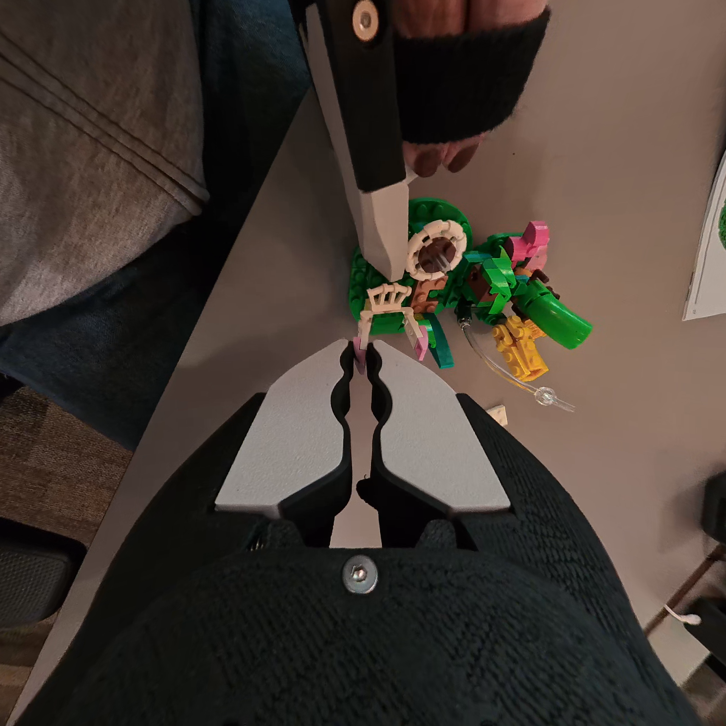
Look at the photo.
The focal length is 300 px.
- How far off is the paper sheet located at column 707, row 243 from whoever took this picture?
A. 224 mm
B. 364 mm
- A. 224 mm
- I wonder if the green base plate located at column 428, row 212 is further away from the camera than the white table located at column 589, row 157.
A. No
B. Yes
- A. No
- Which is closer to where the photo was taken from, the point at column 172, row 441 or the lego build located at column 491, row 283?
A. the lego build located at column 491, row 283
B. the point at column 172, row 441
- A. the lego build located at column 491, row 283
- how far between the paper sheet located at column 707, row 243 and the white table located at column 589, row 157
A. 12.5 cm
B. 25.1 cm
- A. 12.5 cm
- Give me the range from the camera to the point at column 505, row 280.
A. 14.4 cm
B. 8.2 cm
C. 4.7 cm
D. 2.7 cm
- A. 14.4 cm
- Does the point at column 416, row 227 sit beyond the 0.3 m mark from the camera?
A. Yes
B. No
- B. No
